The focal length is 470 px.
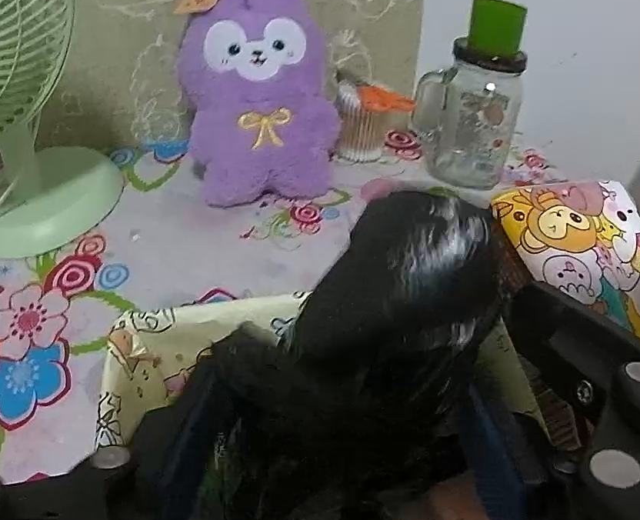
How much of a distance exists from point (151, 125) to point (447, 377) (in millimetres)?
488

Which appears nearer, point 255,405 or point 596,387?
point 596,387

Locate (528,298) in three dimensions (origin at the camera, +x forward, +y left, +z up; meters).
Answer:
(0.101, -0.047, -0.009)

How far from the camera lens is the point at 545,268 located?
10.4 centimetres

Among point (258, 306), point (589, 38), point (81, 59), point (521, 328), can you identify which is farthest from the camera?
point (589, 38)

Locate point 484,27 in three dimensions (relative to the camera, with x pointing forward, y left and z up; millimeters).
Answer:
(364, -144, 205)

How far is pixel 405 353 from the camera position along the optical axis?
0.097 m

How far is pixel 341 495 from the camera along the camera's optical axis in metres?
0.117

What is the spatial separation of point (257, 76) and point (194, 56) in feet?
0.212

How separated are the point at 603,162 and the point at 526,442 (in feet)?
2.378

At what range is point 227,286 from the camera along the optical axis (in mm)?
347

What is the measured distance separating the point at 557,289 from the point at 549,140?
0.596 m

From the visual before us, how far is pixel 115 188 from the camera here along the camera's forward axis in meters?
0.424

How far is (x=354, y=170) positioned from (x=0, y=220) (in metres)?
0.349

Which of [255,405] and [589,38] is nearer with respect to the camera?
[255,405]

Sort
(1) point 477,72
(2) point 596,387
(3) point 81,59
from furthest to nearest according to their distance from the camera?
(3) point 81,59 → (1) point 477,72 → (2) point 596,387

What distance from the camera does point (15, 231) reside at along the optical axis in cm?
35.5

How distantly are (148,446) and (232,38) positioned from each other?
37.5cm

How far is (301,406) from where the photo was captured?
102mm

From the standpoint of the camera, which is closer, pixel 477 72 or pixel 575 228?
pixel 575 228

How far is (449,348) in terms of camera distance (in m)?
0.095

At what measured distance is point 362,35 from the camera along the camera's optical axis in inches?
18.56

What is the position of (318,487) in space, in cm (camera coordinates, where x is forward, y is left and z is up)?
(11.5, 0.1, -6.0)
